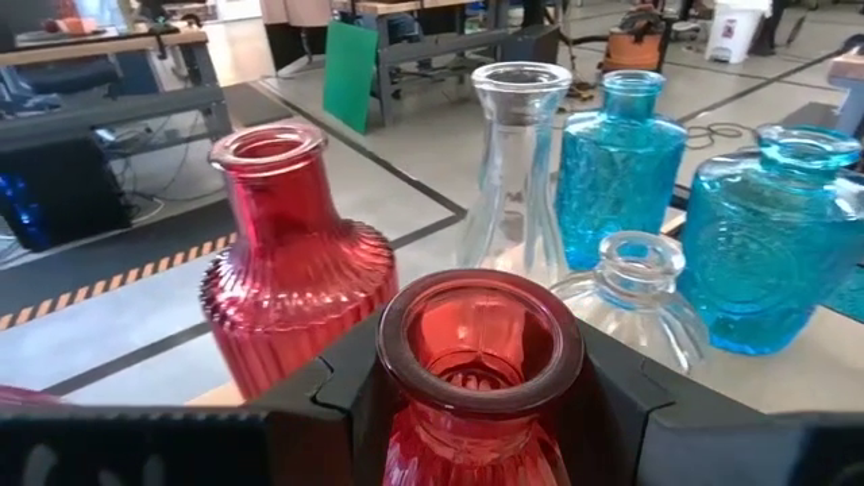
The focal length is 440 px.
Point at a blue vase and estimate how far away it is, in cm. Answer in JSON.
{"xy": [623, 150], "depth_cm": 21.6}
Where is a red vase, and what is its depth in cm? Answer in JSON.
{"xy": [481, 348], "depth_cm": 9.5}
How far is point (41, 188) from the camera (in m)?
2.05
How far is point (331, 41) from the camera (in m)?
3.46
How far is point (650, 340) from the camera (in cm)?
14.0
